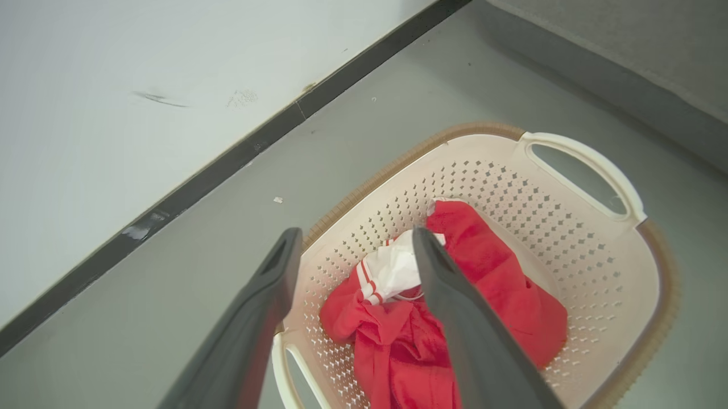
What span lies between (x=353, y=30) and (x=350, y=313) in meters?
0.433

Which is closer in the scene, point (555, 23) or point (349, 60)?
point (555, 23)

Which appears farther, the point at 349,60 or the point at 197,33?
the point at 349,60

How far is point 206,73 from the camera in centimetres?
35.6

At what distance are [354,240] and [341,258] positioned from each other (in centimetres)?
2.5

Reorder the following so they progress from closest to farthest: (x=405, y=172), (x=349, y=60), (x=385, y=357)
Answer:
1. (x=385, y=357)
2. (x=405, y=172)
3. (x=349, y=60)

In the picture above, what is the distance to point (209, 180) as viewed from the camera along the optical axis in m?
0.472

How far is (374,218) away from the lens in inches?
11.67

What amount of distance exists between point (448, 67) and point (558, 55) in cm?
17.4

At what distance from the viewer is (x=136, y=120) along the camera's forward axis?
1.134 feet

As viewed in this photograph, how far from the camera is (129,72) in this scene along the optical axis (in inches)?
12.00

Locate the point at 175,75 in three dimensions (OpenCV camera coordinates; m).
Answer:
(-0.236, -0.178, 0.336)

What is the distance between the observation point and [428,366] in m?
0.221

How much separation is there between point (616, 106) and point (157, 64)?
0.625m

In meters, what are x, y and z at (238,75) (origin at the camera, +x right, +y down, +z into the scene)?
(-0.178, -0.200, 0.383)

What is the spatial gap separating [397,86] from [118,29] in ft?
1.274

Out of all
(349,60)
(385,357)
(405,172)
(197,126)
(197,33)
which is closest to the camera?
(385,357)

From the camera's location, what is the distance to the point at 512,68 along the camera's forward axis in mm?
455

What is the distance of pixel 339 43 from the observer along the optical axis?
1.443ft

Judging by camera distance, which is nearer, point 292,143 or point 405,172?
point 405,172

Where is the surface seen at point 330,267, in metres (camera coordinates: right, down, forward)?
(-0.037, 0.054, 0.299)

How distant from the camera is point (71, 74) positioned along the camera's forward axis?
0.895 feet

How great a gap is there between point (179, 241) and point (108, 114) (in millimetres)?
217
